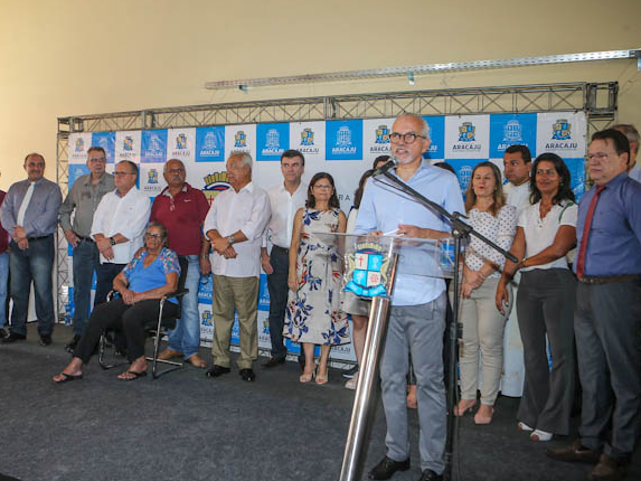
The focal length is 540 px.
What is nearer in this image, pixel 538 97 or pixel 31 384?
pixel 31 384

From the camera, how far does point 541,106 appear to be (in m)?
4.66

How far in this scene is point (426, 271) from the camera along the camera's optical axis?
74.2 inches

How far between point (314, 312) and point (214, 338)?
0.85 meters

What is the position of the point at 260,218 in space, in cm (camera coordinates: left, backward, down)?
(48, -417, -17)

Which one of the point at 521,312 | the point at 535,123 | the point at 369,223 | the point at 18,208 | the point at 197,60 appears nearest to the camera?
the point at 369,223

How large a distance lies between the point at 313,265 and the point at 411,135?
1990 millimetres

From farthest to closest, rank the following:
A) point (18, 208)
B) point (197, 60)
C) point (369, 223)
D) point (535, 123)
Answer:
point (197, 60) > point (18, 208) > point (535, 123) > point (369, 223)

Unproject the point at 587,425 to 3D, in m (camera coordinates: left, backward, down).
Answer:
(-1.38, -2.94, 0.96)

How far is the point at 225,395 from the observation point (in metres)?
3.73

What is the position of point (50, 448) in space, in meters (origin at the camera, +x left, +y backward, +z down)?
(1.42, -2.77, 1.09)

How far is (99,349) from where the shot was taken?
4762 mm

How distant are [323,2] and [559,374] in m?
4.13

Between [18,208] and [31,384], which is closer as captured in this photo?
[31,384]

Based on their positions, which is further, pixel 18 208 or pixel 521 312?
pixel 18 208

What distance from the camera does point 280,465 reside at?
2.70 m

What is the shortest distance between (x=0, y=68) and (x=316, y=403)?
7207mm

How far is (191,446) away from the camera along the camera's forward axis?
286 centimetres

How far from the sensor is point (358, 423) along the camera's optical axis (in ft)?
5.37

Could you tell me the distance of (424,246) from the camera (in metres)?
1.81

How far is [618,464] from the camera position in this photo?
275 cm

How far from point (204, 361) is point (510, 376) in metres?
2.39

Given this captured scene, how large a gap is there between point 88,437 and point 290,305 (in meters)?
1.81
